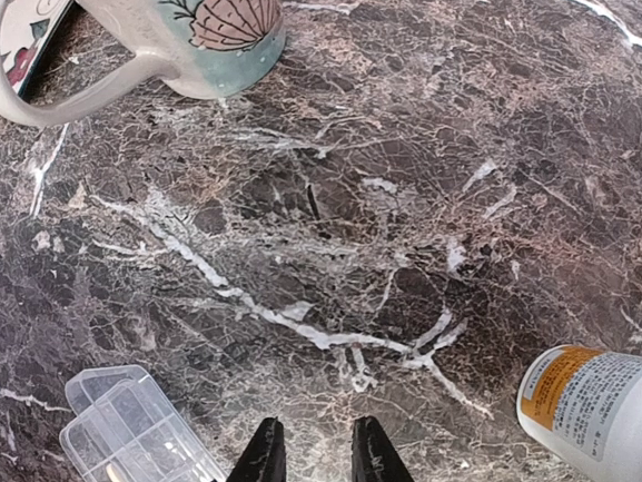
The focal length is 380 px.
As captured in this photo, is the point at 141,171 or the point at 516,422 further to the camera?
the point at 141,171

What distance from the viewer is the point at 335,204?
0.172 meters

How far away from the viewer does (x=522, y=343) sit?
0.157 m

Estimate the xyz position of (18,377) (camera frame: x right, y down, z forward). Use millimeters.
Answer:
(-185, 84, 172)

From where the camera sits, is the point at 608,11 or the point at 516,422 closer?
the point at 516,422

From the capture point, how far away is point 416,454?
15.3 centimetres

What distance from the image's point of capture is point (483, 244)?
165 mm

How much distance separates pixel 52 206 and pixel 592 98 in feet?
1.043

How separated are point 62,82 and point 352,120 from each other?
7.53 inches

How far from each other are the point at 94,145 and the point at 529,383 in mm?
255

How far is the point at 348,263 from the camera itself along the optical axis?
0.551ft

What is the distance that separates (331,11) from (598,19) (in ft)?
0.588

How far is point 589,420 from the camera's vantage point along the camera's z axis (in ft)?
0.310

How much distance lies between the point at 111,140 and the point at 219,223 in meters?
0.085

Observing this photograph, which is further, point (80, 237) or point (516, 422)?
point (80, 237)

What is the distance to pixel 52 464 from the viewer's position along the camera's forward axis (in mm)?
163

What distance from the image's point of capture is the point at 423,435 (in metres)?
0.154

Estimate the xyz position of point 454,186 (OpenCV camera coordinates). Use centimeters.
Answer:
(6.2, -2.5, 16.9)

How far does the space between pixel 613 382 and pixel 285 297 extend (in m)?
0.136

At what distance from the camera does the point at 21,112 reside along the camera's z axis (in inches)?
3.24

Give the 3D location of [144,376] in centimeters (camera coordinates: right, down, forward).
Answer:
(-8.7, 6.7, 16.7)
